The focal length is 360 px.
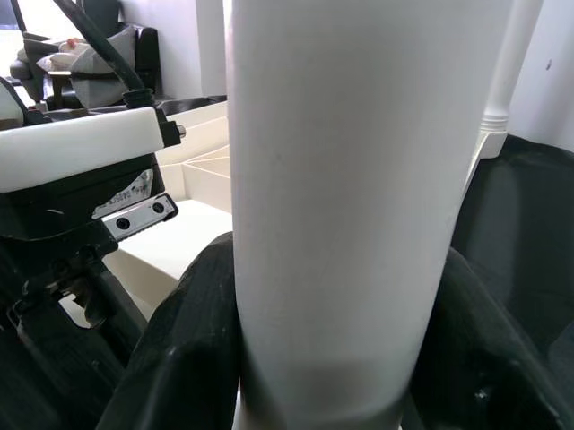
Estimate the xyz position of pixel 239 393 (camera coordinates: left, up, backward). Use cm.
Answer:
(0.9, -3.5, -6.9)

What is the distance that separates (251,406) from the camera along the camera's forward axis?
0.220ft

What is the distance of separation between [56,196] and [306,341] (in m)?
0.09

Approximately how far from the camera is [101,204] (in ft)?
0.39

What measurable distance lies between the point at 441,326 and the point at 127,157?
0.321 ft

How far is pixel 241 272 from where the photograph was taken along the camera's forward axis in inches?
2.36

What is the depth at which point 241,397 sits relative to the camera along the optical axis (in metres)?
0.07

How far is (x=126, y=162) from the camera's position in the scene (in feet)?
0.39

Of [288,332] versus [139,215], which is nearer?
[288,332]

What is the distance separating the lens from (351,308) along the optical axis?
0.178 ft

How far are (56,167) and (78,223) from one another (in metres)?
0.02

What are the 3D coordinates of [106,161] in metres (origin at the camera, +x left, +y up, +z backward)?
(0.054, 0.015, -0.108)

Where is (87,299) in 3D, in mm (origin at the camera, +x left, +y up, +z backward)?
(75, -34, -136)

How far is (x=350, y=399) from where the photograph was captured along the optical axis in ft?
0.20

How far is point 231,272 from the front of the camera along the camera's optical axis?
66 mm

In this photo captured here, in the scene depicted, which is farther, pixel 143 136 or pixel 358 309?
pixel 143 136

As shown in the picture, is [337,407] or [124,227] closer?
[337,407]

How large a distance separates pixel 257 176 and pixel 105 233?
3.84 inches

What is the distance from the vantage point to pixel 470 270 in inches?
2.61

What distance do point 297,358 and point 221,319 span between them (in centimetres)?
1.4

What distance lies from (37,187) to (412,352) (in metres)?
0.10
